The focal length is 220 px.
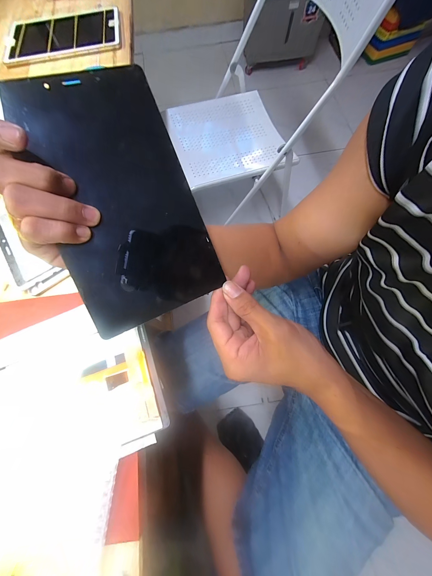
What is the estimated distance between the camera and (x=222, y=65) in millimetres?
1164

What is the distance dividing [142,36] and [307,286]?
175.1cm

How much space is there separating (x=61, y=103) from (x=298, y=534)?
59.7 cm

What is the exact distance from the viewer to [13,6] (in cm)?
45.4

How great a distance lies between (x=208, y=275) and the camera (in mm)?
205

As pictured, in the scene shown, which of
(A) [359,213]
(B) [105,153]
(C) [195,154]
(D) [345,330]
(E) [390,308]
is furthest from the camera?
(C) [195,154]

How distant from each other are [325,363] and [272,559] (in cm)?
37.5

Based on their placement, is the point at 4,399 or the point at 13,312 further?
the point at 13,312

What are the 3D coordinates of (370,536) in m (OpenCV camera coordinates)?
(0.215, 0.346, 0.335)

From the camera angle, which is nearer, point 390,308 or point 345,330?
point 390,308

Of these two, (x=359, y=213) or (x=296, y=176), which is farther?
(x=296, y=176)

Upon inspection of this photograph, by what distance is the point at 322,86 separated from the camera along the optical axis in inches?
49.05

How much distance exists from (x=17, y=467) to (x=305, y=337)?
12.13 inches

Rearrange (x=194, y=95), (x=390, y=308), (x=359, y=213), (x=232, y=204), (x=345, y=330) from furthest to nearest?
(x=194, y=95), (x=232, y=204), (x=345, y=330), (x=390, y=308), (x=359, y=213)

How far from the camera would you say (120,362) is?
24.1 centimetres

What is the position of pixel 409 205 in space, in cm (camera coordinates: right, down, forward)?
(14.8, -6.4, 17.1)

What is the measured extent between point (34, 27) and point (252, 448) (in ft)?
3.958

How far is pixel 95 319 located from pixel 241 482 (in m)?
0.478

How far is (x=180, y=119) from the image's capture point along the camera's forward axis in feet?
2.340

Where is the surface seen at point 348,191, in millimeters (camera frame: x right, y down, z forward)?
(126, -94, 212)

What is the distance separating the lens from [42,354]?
25.4cm

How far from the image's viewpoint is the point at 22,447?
22.9cm

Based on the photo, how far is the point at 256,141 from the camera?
0.731 metres
